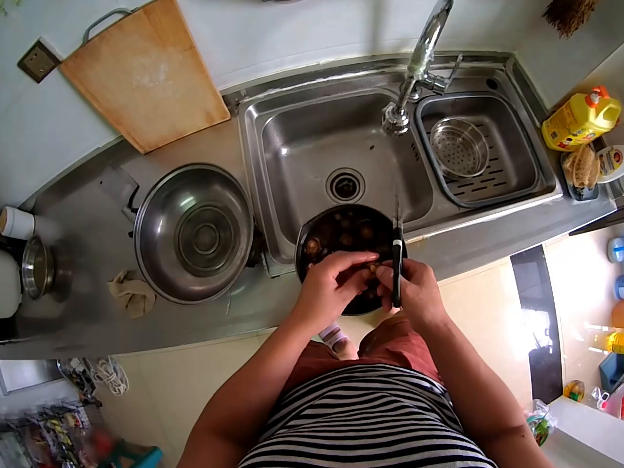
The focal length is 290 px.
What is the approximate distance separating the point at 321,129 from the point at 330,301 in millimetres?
596

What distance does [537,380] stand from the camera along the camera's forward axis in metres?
1.106

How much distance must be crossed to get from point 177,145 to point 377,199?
558mm

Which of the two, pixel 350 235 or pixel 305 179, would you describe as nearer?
pixel 350 235

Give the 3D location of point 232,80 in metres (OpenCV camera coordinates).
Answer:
(-0.190, -0.347, 0.579)

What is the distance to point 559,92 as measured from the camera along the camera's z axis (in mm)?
536

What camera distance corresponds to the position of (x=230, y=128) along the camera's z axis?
0.653 metres

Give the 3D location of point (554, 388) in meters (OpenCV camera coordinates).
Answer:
(1.398, 0.938, 1.080)

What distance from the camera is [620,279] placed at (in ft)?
3.765

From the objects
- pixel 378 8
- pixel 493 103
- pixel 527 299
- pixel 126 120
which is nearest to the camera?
pixel 378 8

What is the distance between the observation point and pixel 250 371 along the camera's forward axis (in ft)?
1.112

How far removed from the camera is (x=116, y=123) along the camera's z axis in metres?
0.515

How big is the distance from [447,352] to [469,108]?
29.48 inches

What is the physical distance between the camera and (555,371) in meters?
1.104

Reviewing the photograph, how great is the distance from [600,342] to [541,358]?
77.0cm

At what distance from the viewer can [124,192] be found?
24.50 inches

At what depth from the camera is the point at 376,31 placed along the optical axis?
51.0 cm

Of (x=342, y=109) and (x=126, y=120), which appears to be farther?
(x=342, y=109)

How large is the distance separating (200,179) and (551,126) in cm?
86.3

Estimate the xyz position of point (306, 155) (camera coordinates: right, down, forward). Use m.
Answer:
(-0.019, -0.222, 0.809)

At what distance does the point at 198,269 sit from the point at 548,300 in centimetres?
168.7

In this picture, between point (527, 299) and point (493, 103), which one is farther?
point (527, 299)

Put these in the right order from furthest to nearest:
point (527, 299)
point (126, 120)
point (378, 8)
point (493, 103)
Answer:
point (527, 299) → point (493, 103) → point (126, 120) → point (378, 8)
